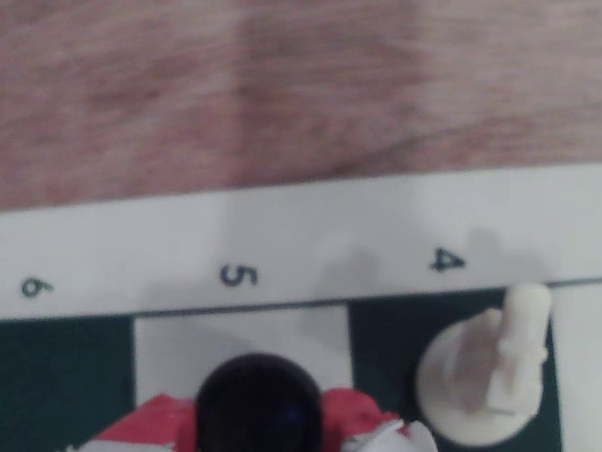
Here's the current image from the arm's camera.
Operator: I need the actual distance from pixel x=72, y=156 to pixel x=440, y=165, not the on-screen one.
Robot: ~7 cm.
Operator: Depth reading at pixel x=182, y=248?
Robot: ~15 cm.
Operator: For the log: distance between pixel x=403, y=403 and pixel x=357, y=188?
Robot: ~4 cm.
